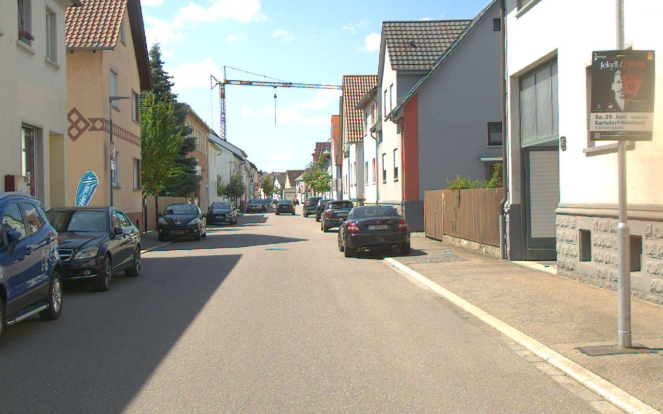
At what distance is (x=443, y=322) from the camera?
10.7m

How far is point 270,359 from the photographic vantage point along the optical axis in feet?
27.0

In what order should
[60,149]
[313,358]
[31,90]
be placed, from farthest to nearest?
[60,149], [31,90], [313,358]

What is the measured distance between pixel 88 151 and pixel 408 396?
23.6 metres

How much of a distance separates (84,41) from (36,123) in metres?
8.28

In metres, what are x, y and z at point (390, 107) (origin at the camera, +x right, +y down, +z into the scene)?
(2.77, -4.48, 39.55)

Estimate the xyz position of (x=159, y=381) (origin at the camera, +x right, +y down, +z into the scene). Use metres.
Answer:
(-1.48, 1.43, 7.18)

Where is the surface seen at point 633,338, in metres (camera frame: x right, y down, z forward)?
(3.15, 1.31, 8.91)

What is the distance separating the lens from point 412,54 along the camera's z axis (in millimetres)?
37950

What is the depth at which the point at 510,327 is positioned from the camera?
9952 mm

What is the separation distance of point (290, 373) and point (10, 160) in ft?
43.1

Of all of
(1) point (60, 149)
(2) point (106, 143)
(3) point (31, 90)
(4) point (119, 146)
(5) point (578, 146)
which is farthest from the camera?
(4) point (119, 146)

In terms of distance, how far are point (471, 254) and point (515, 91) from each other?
422 cm

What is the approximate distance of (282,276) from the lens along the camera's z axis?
16.8m

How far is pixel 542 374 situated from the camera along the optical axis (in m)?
7.51

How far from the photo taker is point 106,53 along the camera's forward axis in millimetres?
28851

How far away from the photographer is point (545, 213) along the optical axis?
19.2 m

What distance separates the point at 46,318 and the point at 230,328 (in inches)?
107

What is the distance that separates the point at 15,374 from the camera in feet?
25.2

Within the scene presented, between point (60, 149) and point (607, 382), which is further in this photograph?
point (60, 149)

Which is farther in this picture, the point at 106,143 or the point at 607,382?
the point at 106,143

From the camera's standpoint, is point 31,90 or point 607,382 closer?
point 607,382

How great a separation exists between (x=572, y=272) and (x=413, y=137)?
68.6 feet
